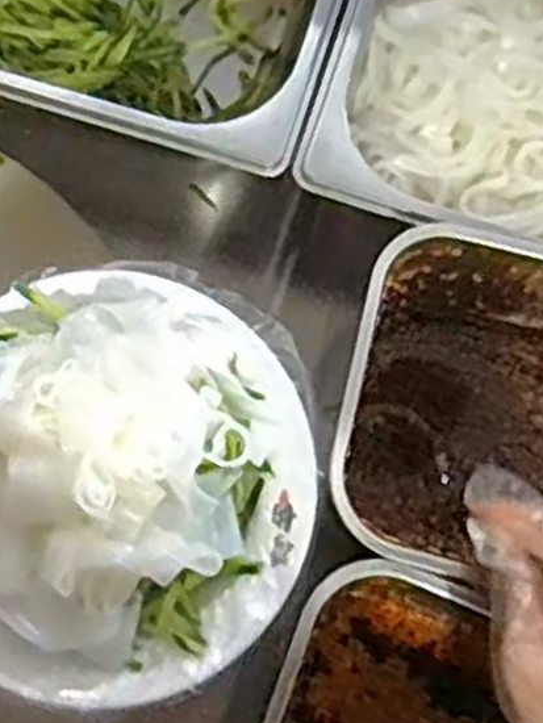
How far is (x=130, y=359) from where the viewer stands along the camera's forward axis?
1.400 feet

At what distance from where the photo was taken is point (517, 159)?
558 mm

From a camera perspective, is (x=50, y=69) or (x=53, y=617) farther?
(x=50, y=69)

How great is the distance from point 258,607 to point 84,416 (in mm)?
120

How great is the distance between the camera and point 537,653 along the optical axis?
403mm

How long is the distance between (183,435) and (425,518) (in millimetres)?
187

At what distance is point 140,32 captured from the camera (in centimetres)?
60.1

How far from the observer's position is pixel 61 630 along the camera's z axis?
43.4cm

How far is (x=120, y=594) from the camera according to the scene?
0.429m

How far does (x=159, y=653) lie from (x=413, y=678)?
0.149 meters

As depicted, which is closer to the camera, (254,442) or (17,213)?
(254,442)

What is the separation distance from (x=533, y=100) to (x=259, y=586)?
29.8 centimetres

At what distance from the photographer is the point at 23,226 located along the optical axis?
59.7cm

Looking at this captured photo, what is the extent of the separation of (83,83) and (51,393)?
24.7 cm

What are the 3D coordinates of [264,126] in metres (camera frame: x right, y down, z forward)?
(-0.004, -0.121, 0.511)

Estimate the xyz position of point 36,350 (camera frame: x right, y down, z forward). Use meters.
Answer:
(-0.107, -0.005, 0.451)

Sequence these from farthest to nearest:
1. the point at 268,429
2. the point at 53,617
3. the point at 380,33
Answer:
the point at 380,33
the point at 268,429
the point at 53,617

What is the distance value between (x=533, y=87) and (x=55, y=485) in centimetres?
33.5

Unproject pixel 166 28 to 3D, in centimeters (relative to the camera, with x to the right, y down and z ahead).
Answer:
(-6.6, -21.0, 61.8)

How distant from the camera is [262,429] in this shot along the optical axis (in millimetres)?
475

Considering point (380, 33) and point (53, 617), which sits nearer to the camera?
point (53, 617)

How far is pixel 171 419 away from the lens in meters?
0.420

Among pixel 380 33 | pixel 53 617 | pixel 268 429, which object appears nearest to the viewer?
pixel 53 617
